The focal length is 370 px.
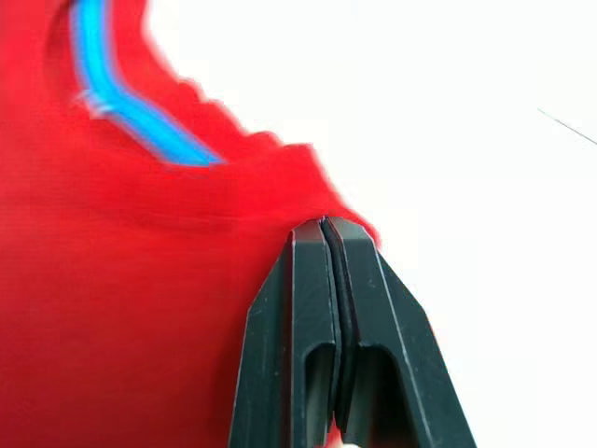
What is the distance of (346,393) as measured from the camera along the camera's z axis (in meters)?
0.060

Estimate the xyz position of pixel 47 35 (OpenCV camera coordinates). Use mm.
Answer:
(-90, -66, 129)

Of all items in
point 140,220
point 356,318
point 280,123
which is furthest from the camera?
point 280,123

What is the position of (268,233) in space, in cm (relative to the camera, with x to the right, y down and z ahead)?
(-0.8, 0.3, 9.6)

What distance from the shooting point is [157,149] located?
0.106m

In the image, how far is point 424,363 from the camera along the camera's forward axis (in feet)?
0.177

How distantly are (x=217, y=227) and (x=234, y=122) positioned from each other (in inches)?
1.94

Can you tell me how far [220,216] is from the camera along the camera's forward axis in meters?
0.099

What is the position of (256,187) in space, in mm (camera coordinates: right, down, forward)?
(-12, -9, 102)

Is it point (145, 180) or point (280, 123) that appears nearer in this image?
point (145, 180)

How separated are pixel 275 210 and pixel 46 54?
0.101 metres

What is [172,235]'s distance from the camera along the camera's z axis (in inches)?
3.67

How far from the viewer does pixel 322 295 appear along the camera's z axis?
0.202 ft

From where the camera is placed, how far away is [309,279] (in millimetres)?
64

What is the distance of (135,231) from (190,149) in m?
0.030

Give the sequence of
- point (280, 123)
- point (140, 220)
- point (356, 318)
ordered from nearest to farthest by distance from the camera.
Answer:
point (356, 318), point (140, 220), point (280, 123)

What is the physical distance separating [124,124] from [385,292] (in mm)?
94

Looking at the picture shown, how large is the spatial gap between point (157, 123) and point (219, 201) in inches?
1.49

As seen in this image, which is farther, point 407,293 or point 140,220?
point 140,220

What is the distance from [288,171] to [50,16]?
10.8cm

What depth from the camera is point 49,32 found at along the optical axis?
0.130m

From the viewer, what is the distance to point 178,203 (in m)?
0.097

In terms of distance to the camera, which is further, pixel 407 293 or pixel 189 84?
pixel 189 84
